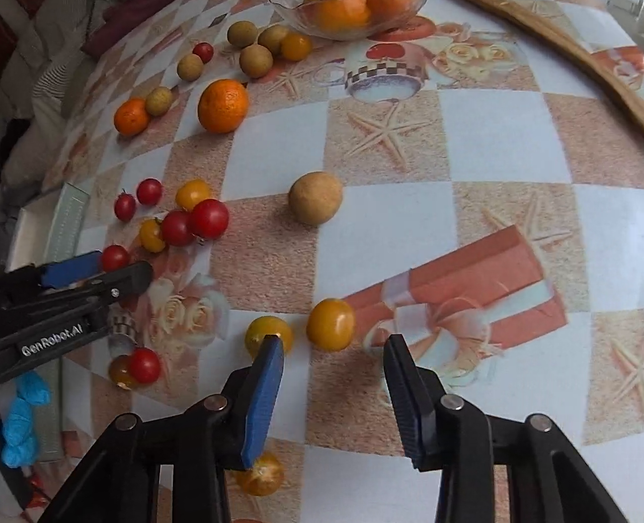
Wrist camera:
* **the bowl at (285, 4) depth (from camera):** 152 millimeters
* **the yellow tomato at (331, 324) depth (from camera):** 124 millimeters
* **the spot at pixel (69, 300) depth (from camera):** 114 millimeters
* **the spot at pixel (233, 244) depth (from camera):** 167 millimeters
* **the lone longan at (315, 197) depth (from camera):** 134 millimeters
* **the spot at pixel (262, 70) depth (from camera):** 189 millimeters
